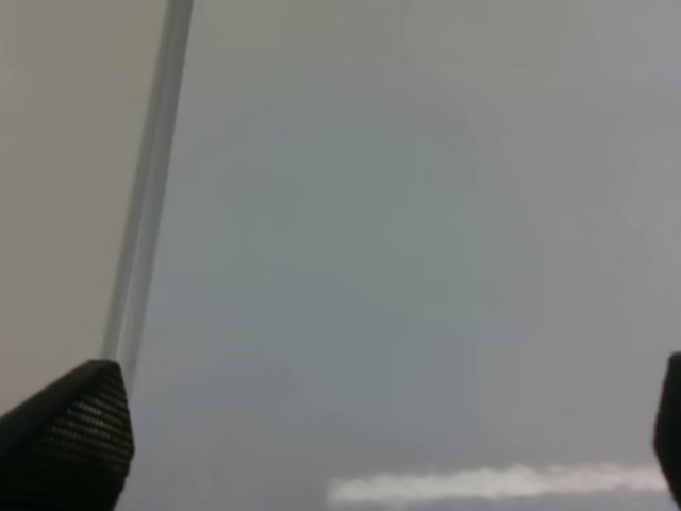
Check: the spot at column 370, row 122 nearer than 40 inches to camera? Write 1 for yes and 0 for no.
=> 1
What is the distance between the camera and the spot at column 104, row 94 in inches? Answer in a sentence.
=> Looking through the camera, the spot at column 104, row 94 is about 20.8 inches away.
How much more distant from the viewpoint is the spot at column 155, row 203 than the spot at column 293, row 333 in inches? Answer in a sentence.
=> How much farther the spot at column 155, row 203 is than the spot at column 293, row 333 from the camera: 2.8 inches.
